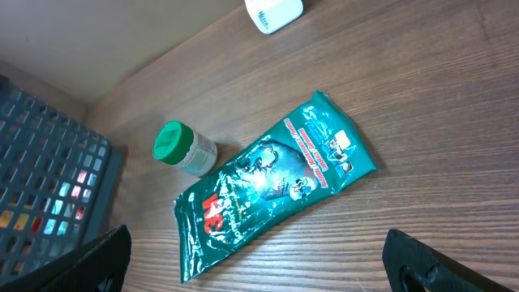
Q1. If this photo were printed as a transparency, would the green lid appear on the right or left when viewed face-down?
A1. right

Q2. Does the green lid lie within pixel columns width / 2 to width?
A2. no

